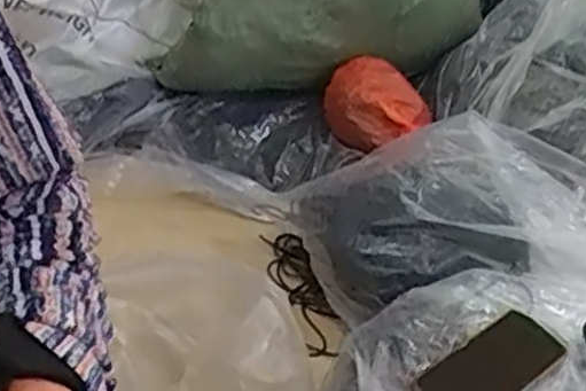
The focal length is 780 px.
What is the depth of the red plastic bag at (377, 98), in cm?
122.4
